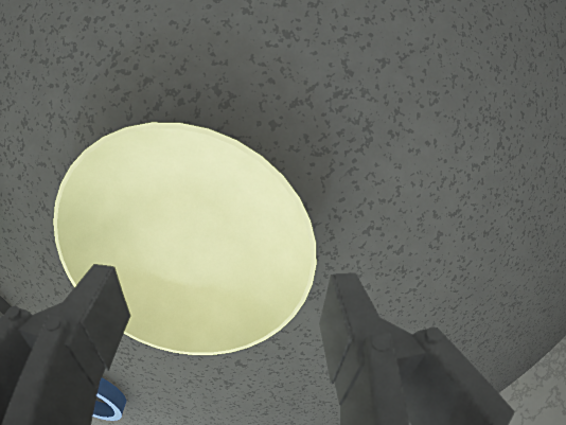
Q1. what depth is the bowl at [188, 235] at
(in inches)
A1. 7.8 in

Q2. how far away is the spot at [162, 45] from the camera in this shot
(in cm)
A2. 14.9 cm

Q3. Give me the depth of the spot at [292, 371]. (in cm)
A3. 27.9 cm

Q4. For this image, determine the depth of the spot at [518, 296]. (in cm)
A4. 27.7 cm

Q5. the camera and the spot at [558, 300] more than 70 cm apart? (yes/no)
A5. no

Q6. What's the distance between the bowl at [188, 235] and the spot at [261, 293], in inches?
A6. 2.6 in

